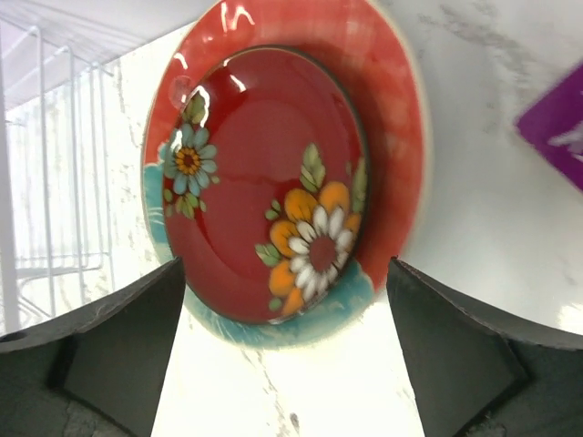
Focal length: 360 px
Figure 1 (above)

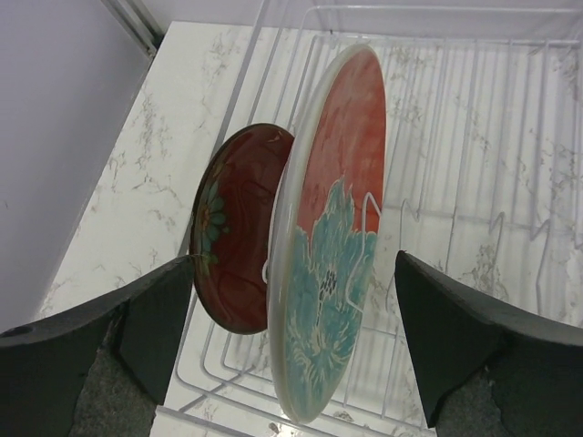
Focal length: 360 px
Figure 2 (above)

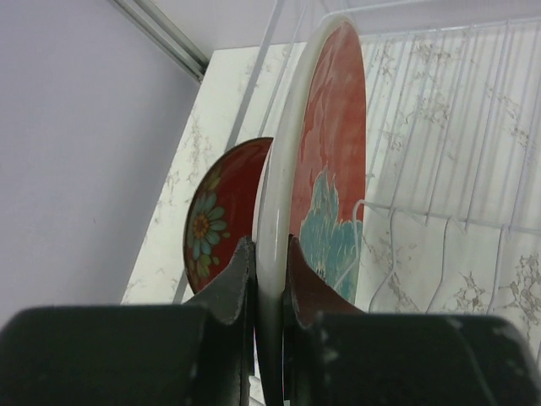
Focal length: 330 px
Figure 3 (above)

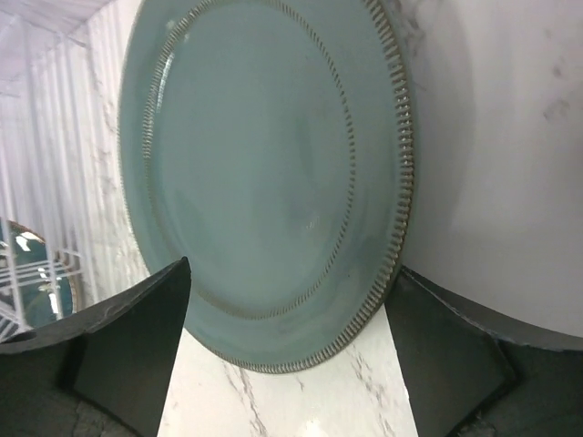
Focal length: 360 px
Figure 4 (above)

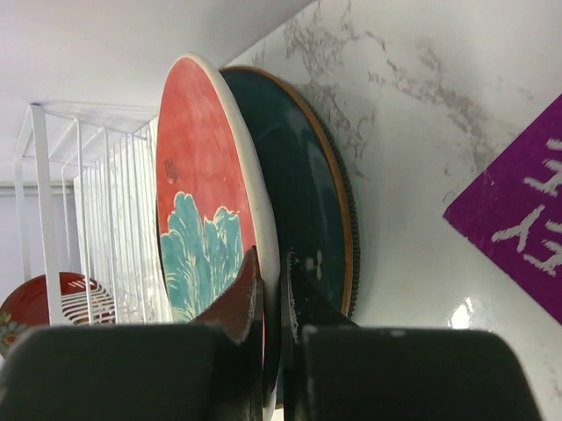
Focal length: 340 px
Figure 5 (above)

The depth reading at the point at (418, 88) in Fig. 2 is 15 inches.
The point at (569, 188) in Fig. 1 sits 6 inches from the camera.
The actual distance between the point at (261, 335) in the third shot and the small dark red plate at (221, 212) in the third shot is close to 6 inches.
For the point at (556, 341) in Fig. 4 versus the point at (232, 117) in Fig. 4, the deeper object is the point at (232, 117) in Fig. 4.
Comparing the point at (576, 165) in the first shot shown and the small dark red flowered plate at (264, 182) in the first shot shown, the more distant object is the small dark red flowered plate at (264, 182) in the first shot shown.
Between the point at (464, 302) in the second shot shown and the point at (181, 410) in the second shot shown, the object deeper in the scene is the point at (181, 410) in the second shot shown.
